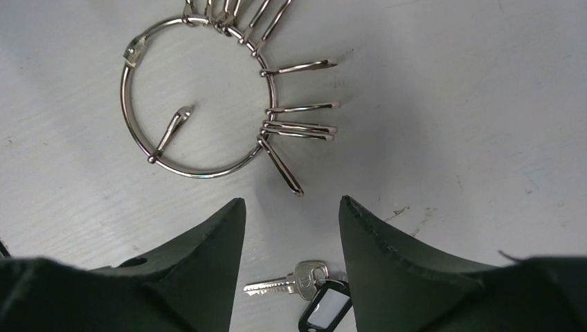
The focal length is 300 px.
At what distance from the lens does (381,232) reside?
3.88 inches

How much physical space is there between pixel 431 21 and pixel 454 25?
0.036 ft

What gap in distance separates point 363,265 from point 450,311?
0.163 ft

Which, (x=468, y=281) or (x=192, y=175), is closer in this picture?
(x=468, y=281)

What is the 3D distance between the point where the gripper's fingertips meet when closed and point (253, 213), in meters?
0.03

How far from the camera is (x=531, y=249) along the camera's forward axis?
6.52 inches

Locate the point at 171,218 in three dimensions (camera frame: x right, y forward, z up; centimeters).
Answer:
(-7.2, 17.6, -2.9)

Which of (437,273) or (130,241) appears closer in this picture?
(437,273)

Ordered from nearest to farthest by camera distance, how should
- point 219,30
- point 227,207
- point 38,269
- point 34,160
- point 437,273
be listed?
point 38,269 < point 437,273 < point 227,207 < point 219,30 < point 34,160

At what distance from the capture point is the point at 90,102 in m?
0.16

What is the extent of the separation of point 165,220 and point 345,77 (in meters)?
0.13

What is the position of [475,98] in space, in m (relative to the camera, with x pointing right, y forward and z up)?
(0.092, 0.149, 0.035)

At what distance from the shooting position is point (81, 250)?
7.27 inches

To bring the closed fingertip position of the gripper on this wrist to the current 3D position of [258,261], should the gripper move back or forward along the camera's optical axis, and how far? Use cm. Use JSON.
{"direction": "forward", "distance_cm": 2.9}

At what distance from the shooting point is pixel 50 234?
18.3cm

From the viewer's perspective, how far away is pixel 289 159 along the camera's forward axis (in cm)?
16.3

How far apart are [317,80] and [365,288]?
0.332ft

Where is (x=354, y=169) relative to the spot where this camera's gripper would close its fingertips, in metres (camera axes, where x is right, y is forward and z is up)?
(0.034, 0.012, 0.017)

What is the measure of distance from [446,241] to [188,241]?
14.2cm

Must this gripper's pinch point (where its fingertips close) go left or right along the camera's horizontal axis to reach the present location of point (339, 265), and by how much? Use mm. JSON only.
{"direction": "right", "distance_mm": 28}

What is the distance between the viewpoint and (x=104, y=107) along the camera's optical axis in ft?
0.53

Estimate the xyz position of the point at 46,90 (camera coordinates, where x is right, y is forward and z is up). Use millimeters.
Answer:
(-136, 163, 43)

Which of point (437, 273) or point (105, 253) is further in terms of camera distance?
point (105, 253)

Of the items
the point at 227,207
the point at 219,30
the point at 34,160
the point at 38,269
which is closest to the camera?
the point at 38,269

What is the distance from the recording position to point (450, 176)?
0.16m

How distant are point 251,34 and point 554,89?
5.99 inches

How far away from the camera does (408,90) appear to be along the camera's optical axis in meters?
0.15
